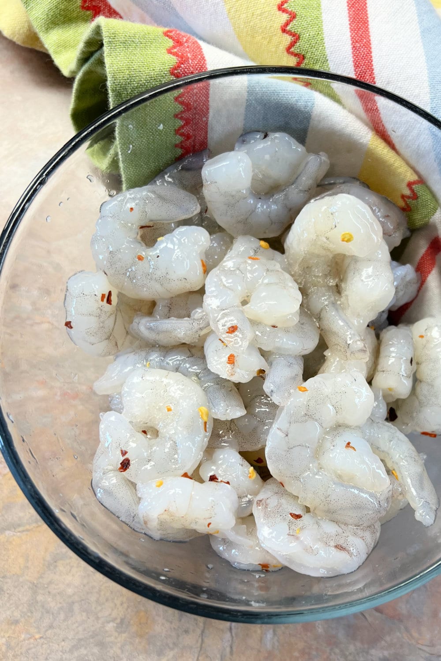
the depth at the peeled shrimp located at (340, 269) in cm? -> About 35.2 centimeters.
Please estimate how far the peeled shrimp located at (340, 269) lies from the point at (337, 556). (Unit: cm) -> About 11.1 centimeters.
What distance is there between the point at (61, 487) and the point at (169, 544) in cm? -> About 5.0 centimeters.
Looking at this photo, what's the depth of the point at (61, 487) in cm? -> About 36.3 centimeters.
